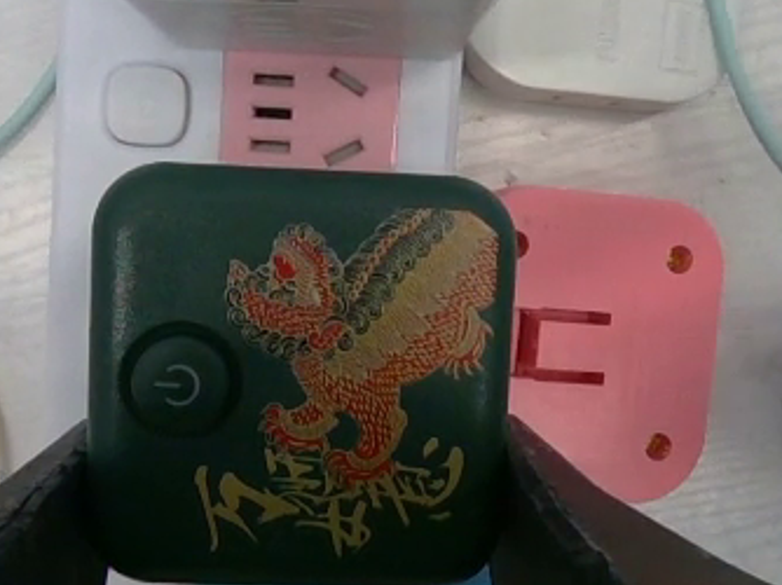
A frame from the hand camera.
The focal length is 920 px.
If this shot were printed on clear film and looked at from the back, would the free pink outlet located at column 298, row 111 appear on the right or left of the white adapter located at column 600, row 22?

right

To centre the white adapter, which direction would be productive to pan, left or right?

right

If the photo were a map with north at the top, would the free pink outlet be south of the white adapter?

yes

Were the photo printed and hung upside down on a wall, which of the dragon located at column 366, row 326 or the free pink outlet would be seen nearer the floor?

the free pink outlet

